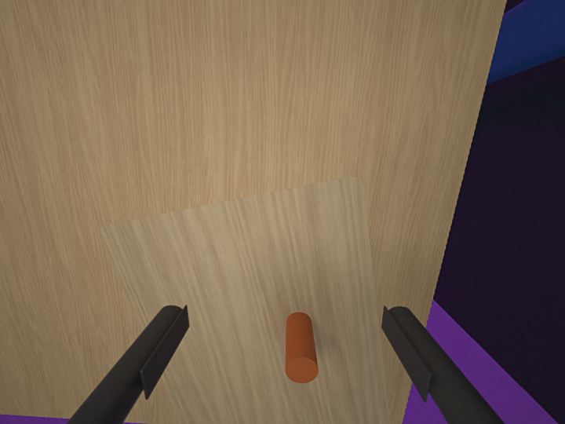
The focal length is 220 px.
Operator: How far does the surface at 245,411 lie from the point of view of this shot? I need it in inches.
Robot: It's roughly 14.3 inches from the lens.
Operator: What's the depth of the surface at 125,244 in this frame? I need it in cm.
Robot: About 29.3 centimetres.
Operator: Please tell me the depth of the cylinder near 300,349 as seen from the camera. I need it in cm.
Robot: The camera is 25.2 centimetres from the cylinder near 300,349.
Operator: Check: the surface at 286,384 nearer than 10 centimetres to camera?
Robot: No
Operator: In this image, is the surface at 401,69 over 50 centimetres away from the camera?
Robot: No
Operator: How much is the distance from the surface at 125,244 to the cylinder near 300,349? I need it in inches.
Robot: Somewhere around 10.3 inches.
